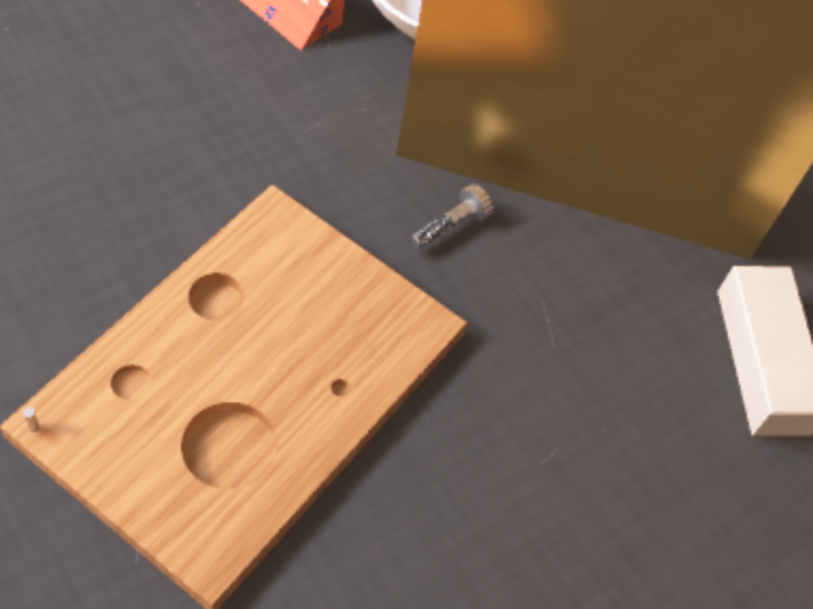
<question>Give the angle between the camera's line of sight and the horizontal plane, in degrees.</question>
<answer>57</answer>
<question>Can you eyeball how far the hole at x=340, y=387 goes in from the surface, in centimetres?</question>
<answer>0.5</answer>
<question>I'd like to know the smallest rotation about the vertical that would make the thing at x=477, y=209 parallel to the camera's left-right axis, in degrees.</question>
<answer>41</answer>
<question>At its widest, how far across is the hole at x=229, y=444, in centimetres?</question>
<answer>4.2</answer>
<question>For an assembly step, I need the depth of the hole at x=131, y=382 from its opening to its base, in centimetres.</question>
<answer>0.5</answer>
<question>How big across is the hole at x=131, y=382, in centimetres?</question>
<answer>1.8</answer>
